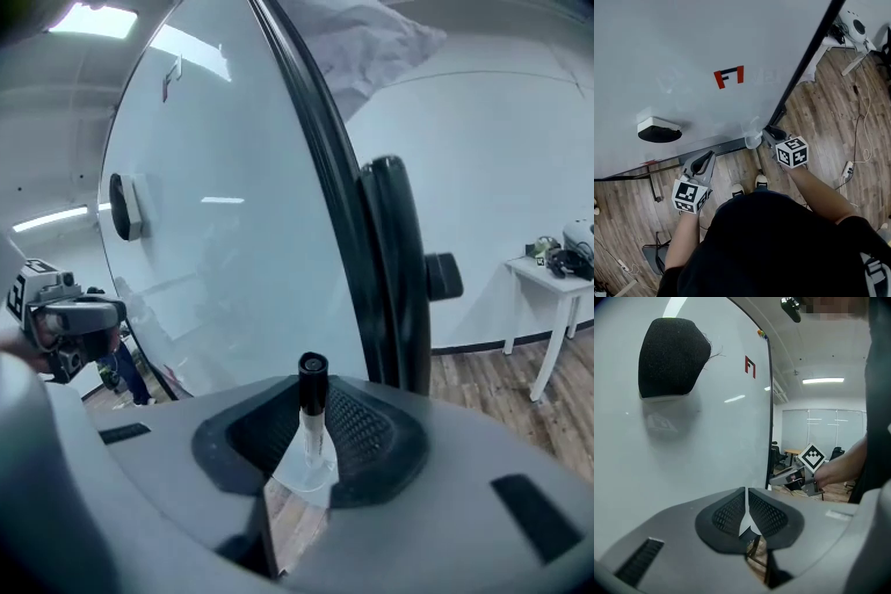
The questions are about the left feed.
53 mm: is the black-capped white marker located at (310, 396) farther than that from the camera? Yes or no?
Yes
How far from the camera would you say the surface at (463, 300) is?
Somewhere near 98.5 cm.
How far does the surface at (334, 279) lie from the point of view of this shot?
Looks like 10.5 cm.
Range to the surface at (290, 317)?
The camera is 13.5 cm from the surface at (290, 317).
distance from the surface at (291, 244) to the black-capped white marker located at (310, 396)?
My estimate is 9.7 cm.
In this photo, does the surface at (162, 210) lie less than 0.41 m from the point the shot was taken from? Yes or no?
Yes
